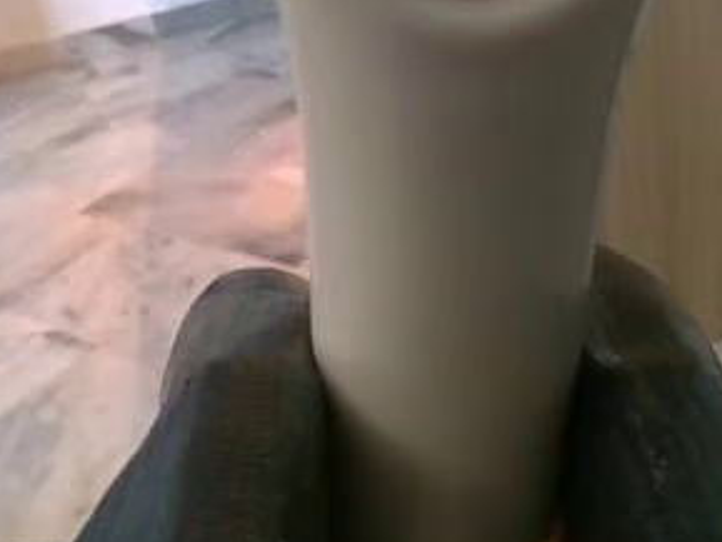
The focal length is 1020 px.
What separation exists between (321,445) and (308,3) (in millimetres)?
30

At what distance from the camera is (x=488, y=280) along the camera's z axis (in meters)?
0.07

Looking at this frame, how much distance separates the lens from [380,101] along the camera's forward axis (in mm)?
61

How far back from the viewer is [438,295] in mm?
67

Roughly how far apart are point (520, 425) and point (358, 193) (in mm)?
22

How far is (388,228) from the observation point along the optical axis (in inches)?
2.58

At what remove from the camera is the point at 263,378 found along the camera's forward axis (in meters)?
0.07

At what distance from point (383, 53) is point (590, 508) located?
1.36 inches

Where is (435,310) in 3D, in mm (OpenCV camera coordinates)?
(5, 3, 67)

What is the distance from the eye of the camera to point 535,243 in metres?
0.07

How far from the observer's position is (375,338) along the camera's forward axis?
0.07 meters

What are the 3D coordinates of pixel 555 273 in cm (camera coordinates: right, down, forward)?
(1.3, 0.0, 6.9)

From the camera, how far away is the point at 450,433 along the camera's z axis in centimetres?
7.3

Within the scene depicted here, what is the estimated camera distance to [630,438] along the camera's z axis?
2.74 inches

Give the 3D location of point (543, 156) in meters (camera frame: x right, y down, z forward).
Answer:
(0.011, -0.007, 0.063)
